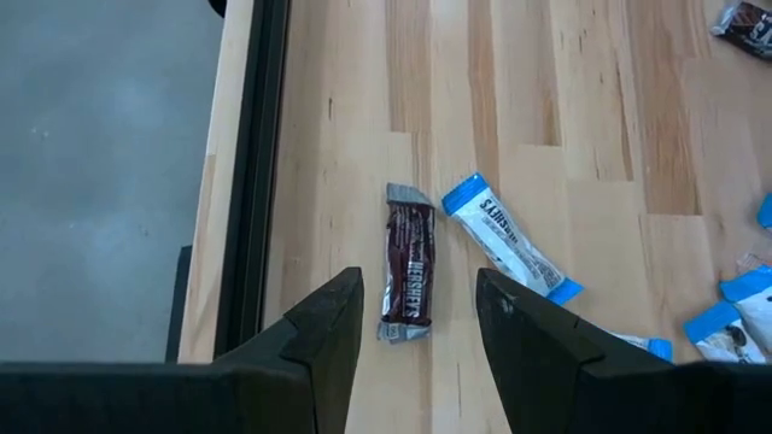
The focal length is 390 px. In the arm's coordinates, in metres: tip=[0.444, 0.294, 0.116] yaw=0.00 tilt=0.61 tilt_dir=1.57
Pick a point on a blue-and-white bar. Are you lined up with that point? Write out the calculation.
Blue-and-white bar: at (509, 236)
Where the gripper would land if it went straight down: (408, 306)
Gap right in the picture ~ 0.058 m
Gap up in the picture ~ 0.038 m
Picture right, in the arm's axes = (cos(yaw), sin(yaw)) = (cos(0.00), sin(0.00)) = (1.000, 0.000)
Picture up, in the arm's axes = (-sin(yaw), cos(yaw)) = (0.000, 1.000)
Move = gap right * picture right + gap up * picture up = 0.058 * (1.000, 0.000) + 0.038 * (0.000, 1.000) = (0.058, 0.038) m
New position = tip + move = (0.444, 0.294) + (0.058, 0.038) = (0.502, 0.332) m
Length of the move = sqrt(0.058**2 + 0.038**2) = 0.069 m
Lined up (within 0.02 m)? 0.069 >= 0.02, so no
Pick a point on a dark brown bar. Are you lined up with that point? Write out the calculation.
Dark brown bar: at (408, 262)
Where the gripper would land if it went straight down: (408, 306)
Gap right in the picture ~ 0.000 m
Gap up in the picture ~ 0.024 m
Picture right, in the arm's axes = (cos(yaw), sin(yaw)) = (cos(0.00), sin(0.00)) = (1.000, 0.000)
Picture up, in the arm's axes = (-sin(yaw), cos(yaw)) = (0.000, 1.000)
Move = gap right * picture right + gap up * picture up = 0.000 * (1.000, 0.000) + 0.024 * (0.000, 1.000) = (0.000, 0.024) m
New position = tip + move = (0.444, 0.294) + (0.000, 0.024) = (0.444, 0.318) m
Length of the move = sqrt(0.000**2 + 0.024**2) = 0.024 m
Lined up (within 0.02 m)? 0.024 >= 0.02, so no
